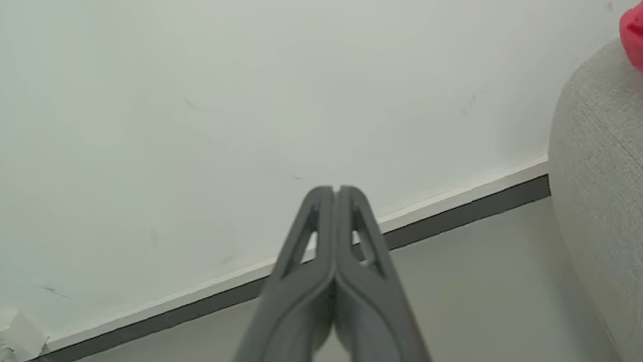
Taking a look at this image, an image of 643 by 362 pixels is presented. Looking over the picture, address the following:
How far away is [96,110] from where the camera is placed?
2.352ft

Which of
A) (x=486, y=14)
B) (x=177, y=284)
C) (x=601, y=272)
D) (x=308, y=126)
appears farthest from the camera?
(x=177, y=284)

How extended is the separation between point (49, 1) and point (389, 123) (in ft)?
1.55

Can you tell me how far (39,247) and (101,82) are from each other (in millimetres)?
365

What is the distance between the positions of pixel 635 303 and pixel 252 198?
22.83 inches

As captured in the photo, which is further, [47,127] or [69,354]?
[69,354]

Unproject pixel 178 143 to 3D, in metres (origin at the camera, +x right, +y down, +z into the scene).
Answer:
(-0.212, -0.056, 0.740)

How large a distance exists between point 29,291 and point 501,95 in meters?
0.90

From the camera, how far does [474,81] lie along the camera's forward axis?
658mm

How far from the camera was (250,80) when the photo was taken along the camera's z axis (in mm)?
678

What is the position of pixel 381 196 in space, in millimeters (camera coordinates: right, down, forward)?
(92, 24, 771)

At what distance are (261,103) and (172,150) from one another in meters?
0.16

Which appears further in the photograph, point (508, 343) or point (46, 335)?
point (46, 335)

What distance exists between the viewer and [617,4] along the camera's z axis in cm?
58.7

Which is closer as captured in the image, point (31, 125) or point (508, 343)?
point (508, 343)

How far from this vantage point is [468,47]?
0.63m

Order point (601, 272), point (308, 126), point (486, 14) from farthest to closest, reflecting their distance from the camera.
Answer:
point (308, 126) → point (486, 14) → point (601, 272)

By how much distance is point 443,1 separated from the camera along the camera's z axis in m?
0.60

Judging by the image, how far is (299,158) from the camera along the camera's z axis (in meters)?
0.74

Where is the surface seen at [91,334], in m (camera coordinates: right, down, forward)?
(-0.449, 0.298, 0.983)

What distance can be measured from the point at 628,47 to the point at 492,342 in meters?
0.44

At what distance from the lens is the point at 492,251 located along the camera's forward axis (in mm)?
733

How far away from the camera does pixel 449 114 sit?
687 millimetres
